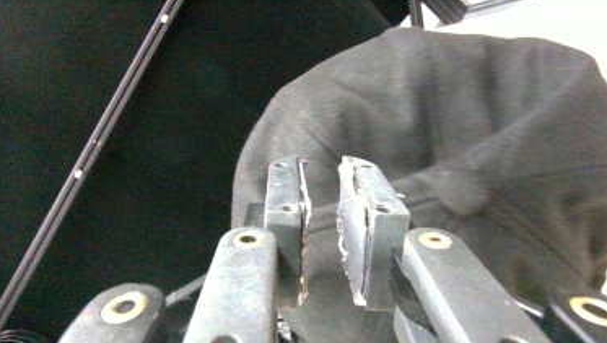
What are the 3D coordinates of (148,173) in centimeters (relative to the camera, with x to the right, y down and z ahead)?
(-49.5, 0.5, 110.8)

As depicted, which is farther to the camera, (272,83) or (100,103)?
(272,83)

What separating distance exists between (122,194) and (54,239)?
0.775 ft

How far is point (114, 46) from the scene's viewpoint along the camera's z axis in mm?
972

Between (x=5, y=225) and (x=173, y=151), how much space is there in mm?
506

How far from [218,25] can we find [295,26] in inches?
10.49

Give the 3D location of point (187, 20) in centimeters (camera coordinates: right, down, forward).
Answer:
(-35.3, -46.3, 105.1)

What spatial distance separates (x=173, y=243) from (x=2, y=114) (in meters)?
0.614

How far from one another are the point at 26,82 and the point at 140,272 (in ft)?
2.200

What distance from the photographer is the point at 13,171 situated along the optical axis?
945 mm

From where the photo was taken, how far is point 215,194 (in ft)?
4.003

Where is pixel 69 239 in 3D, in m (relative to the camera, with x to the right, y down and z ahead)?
(-0.723, 0.211, 1.056)

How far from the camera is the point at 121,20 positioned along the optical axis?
3.165ft

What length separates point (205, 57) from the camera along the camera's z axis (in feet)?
3.610

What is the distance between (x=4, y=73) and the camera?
885 mm

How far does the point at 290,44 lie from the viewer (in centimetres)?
121.3

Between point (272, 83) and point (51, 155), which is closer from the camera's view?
point (51, 155)

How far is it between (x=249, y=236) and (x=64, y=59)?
112.0cm

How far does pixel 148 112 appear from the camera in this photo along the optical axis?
3.496 ft

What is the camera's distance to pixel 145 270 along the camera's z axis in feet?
3.873

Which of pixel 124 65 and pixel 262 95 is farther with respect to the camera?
pixel 262 95
